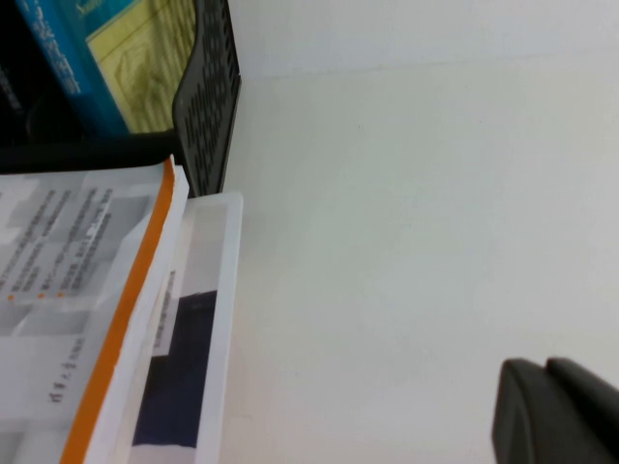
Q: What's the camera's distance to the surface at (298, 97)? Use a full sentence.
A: The camera's distance to the surface at (298, 97) comes out to 53.6 cm.
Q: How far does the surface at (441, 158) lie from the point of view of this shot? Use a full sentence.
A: The distance from the camera to the surface at (441, 158) is 44.7 cm.
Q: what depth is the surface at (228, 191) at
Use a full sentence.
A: In camera coordinates, the surface at (228, 191) has a depth of 43.3 cm.
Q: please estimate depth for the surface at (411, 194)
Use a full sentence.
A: The depth of the surface at (411, 194) is 41.6 cm.
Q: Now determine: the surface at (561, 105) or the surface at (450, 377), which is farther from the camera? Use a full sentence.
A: Seen from the camera, of the surface at (561, 105) and the surface at (450, 377) the further one is the surface at (561, 105).
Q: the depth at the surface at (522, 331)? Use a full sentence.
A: The camera is separated from the surface at (522, 331) by 32.0 cm.
